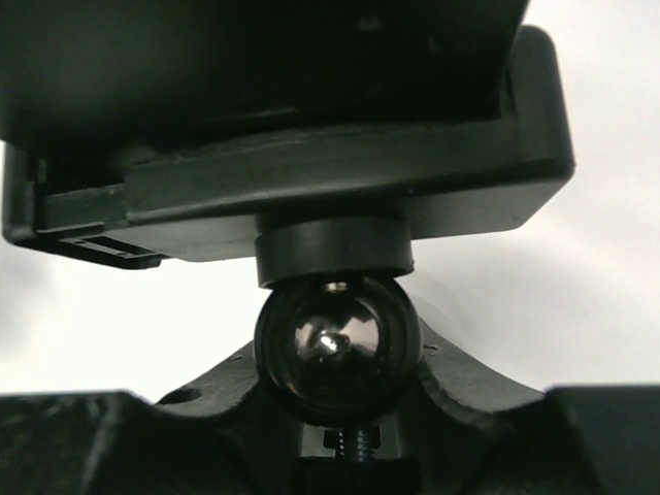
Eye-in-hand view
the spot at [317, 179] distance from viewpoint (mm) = 65
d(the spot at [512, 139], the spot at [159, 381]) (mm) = 349
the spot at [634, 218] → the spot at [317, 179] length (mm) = 269
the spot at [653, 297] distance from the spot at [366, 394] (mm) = 243
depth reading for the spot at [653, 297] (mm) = 242
